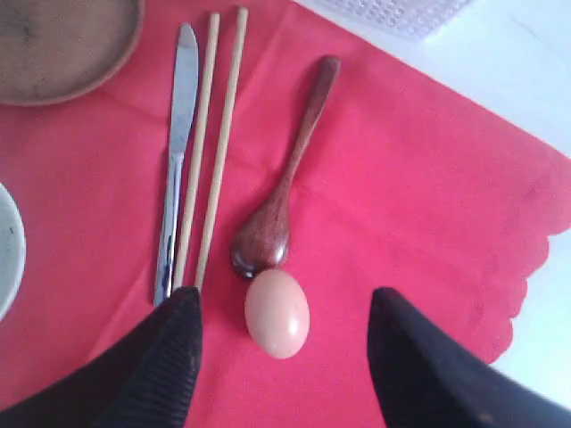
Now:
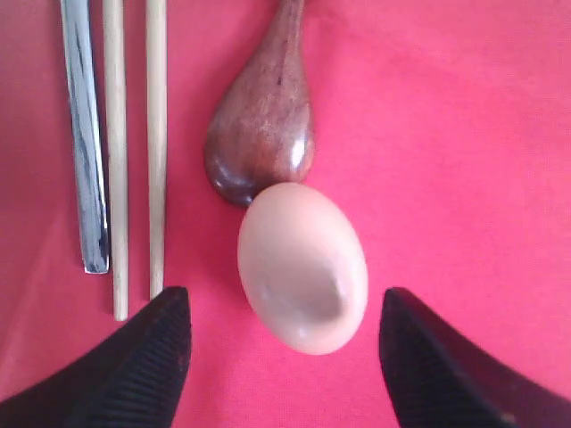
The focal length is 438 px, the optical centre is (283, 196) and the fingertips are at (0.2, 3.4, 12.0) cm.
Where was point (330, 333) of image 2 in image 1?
[289, 346]
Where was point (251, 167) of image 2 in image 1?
[256, 259]
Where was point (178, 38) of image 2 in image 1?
[226, 190]
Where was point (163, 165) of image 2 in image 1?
[208, 251]
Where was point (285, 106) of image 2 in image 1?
[277, 230]
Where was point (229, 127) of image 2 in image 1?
[248, 237]
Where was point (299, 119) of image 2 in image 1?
[284, 237]
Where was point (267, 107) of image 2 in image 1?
[268, 230]
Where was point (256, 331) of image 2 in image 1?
[244, 347]
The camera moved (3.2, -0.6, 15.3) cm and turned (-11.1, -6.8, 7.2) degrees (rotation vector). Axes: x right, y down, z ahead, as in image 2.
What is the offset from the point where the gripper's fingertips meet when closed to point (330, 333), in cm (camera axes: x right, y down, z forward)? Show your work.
In image 1: (289, 346)
Lens distortion: small
With the camera's turn undone = (289, 346) rotated by (11.1, 6.8, -7.2) degrees = (353, 252)
Shift in y = 252 - 333 = -81 px
Pixels from centre = 252 - 196 = 56 px
Depth = (focal length * move down - pixels from centre * move ahead) / shift = (438 * (-0.6) - 56 * 15.3) / (-81) = (-262.8 - 856.8) / (-81) = -1119.6 / (-81) = 13.8 cm
Right of the camera = (x - centre x) * depth / focal length = (330 - 283) * 13.8 / 438 = 1.5 cm
Down from the camera = (y - centre y) * depth / focal length = (333 - 196) * 13.8 / 438 = 4.3 cm
From the fingertips = (right, down, depth) - fingertips = (1.5, 4.3, 13.8) - (0.2, 3.4, 12.0) = (1.3, 0.9, 1.8) cm
If I closed now, would that point be between the fingertips? maybe
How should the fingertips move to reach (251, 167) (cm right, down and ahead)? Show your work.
In image 1: (256, 259)
Lens distortion: small
With the camera's turn undone = (256, 259) rotated by (11.1, 6.8, -7.2) degrees = (311, 173)
Shift in x = 311 - 251 = 60 px
Pixels from centre = 311 - 283 = 28 px
Depth = (focal length * move right - pixels from centre * move ahead) / shift = (438 * 3.2 - 28 * 15.3) / 60 = (1401.6 - 428.4) / 60 = 973.2 / 60 = 16.2 cm
Right of the camera = (x - centre x) * depth / focal length = (251 - 283) * 16.2 / 438 = -1.2 cm
Down from the camera = (y - centre y) * depth / focal length = (167 - 196) * 16.2 / 438 = -1.1 cm
From the fingertips = (right, down, depth) - fingertips = (-1.2, -1.1, 16.2) - (0.2, 3.4, 12.0) = (-1.4, -4.5, 4.2) cm
If I closed now, would that point be between the fingertips? no
